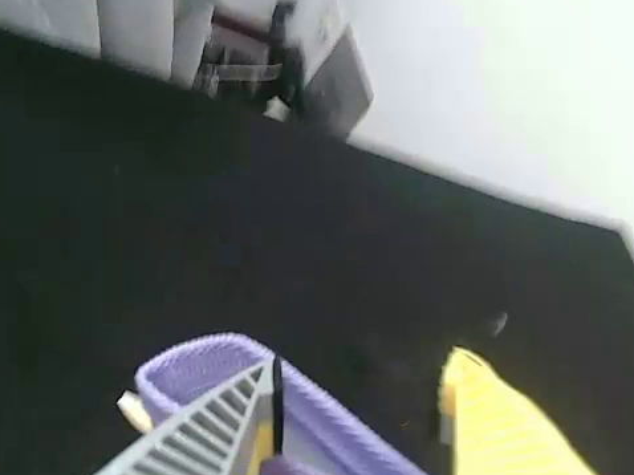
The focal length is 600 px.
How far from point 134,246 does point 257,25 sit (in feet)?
4.01

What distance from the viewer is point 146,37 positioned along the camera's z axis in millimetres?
504

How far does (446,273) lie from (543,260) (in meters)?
0.14

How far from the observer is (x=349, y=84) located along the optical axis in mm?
1233

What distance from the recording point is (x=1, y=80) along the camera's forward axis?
1.266ft

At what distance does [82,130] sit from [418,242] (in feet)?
0.92

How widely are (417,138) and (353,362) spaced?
0.70 metres

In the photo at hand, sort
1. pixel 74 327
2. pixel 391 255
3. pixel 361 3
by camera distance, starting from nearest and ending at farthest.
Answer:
pixel 74 327, pixel 391 255, pixel 361 3

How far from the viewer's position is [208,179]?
0.43 m

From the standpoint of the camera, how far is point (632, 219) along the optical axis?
2.364 ft

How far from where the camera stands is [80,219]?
362mm

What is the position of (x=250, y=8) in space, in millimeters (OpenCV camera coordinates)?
(-172, -588, 1530)

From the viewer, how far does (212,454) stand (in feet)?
0.30

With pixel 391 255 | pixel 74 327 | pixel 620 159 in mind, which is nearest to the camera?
pixel 74 327

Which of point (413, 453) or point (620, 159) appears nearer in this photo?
point (413, 453)

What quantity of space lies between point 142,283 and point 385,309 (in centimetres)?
18.2

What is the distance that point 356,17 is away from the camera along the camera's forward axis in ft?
4.06

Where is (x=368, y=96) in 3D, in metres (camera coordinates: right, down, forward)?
(0.100, -0.278, 1.174)

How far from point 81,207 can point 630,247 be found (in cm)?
61.3

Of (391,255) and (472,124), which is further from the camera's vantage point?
(472,124)

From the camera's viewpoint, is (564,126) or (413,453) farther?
(564,126)

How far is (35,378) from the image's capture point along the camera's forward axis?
0.992 feet

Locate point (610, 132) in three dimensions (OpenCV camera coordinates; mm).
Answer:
(368, -132, 751)
